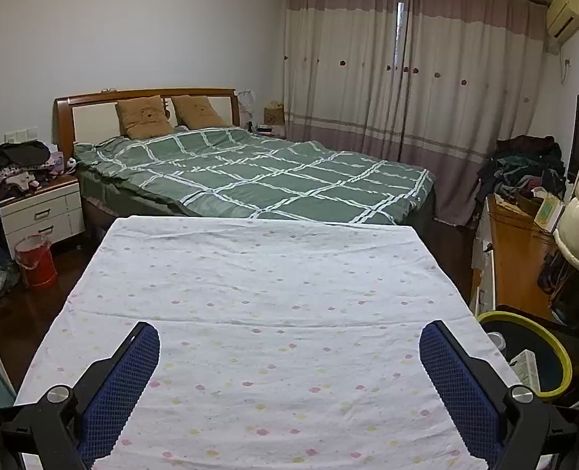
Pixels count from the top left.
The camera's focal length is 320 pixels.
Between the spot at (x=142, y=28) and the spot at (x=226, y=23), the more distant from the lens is the spot at (x=226, y=23).
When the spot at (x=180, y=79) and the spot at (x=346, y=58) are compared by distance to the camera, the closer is the spot at (x=180, y=79).
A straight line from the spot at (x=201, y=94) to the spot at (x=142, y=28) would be 91 cm long.
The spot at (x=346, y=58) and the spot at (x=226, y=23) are 132 cm apart.
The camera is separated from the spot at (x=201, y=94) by 280 cm.
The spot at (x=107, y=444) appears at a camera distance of 6 cm.
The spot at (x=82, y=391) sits 7 cm from the camera.
